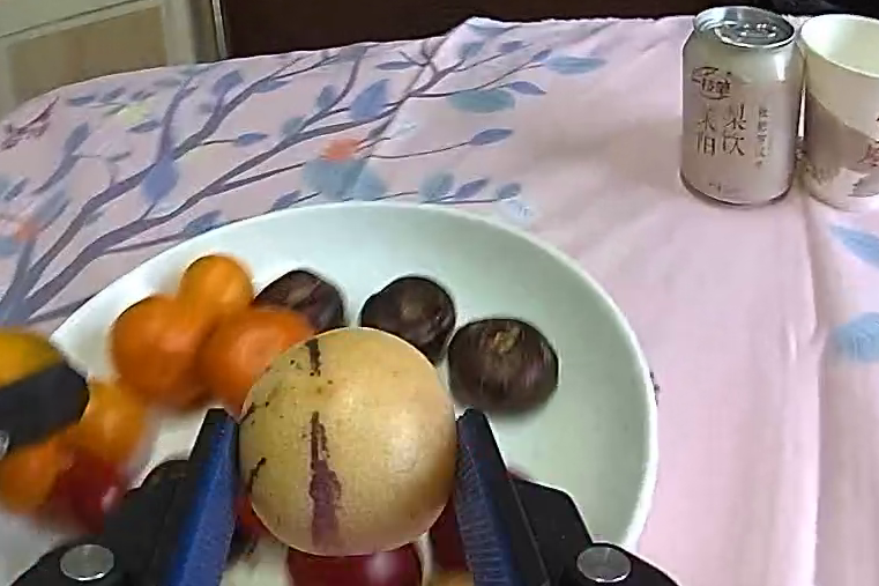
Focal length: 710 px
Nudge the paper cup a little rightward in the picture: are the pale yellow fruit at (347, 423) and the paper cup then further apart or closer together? further apart
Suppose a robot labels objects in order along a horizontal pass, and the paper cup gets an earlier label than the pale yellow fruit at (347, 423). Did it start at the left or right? right
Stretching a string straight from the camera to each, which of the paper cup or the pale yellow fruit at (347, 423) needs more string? the paper cup
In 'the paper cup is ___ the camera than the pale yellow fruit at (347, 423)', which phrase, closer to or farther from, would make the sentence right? farther from
